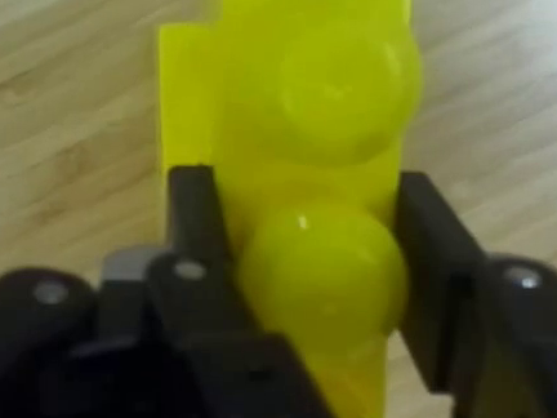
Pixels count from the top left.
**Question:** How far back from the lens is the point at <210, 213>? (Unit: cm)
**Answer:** 14.8 cm

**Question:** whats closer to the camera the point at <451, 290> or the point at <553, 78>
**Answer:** the point at <451, 290>

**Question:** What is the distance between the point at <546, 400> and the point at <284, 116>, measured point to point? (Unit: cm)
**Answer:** 5.9 cm

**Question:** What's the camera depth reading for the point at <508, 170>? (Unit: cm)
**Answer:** 27.3 cm

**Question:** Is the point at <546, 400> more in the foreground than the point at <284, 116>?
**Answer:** yes

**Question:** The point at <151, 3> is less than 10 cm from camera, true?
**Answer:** no

